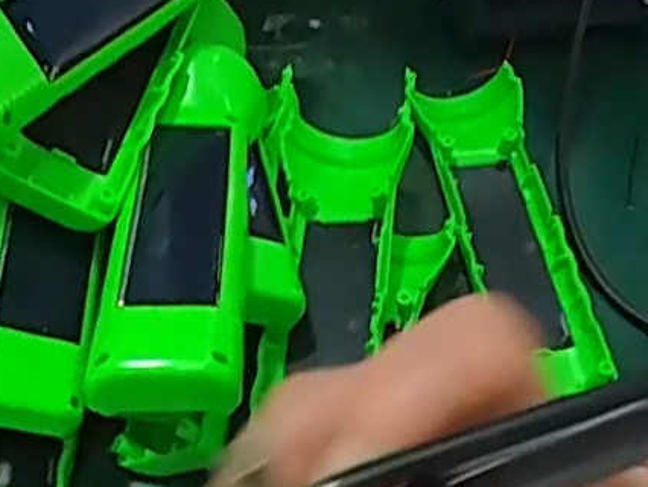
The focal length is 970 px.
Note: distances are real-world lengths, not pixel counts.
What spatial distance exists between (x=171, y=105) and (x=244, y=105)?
1.37 inches

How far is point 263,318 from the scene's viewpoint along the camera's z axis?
1.082 feet

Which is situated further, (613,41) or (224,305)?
(613,41)

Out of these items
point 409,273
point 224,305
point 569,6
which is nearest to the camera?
point 224,305

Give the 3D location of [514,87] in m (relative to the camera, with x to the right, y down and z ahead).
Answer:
(0.085, -0.069, 0.426)

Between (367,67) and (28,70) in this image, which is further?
(367,67)

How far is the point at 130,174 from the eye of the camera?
32.3 centimetres

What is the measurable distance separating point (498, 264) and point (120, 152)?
6.51 inches

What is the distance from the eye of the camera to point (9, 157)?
0.298 m

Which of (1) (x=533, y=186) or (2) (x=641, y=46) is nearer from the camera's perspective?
(1) (x=533, y=186)

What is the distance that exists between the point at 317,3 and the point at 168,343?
289 millimetres

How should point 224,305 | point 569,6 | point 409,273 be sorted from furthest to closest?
point 569,6
point 409,273
point 224,305

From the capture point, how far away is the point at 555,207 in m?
0.401

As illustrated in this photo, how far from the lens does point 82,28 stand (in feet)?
1.027

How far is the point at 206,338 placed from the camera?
27.1 centimetres

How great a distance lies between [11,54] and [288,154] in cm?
12.7

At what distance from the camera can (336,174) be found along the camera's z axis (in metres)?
0.393

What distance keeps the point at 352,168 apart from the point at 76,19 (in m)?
0.128

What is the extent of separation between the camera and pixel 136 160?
1.065ft

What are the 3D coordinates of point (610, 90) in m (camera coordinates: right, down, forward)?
(0.149, -0.079, 0.492)

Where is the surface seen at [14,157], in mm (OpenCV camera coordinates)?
(-93, -26, 298)

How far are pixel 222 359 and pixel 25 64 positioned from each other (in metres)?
0.108

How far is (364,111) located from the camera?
1.419 feet
